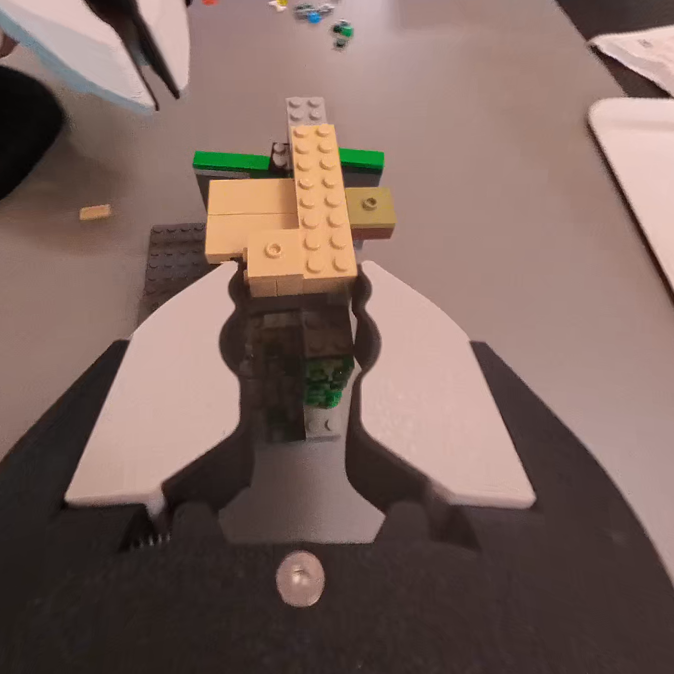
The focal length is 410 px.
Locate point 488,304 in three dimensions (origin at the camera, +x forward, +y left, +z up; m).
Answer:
(0.237, -0.083, 0.021)

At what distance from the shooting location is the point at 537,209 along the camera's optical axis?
10.52 inches

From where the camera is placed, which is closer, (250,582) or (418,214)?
(250,582)

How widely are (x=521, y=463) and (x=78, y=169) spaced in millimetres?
290

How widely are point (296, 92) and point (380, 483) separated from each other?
0.300 m

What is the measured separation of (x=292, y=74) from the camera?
293 mm

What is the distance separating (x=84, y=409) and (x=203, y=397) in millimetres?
22

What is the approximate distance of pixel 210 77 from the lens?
28.3 cm

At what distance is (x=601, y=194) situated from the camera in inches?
10.95

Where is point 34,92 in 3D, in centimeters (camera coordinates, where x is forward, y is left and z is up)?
(23.6, 20.2, 16.4)

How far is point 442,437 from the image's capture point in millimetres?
76

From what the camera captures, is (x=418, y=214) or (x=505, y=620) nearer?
(x=505, y=620)

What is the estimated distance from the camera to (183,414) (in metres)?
0.075

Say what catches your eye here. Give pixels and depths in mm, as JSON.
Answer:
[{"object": "tan tile", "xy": [95, 211], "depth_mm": 226}, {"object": "lego build", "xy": [319, 207], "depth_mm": 128}, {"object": "dark grey baseplate", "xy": [177, 254], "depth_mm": 221}]

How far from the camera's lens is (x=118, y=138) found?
0.252 meters

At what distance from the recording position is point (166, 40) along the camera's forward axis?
0.400 feet

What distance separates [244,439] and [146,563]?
0.082ft
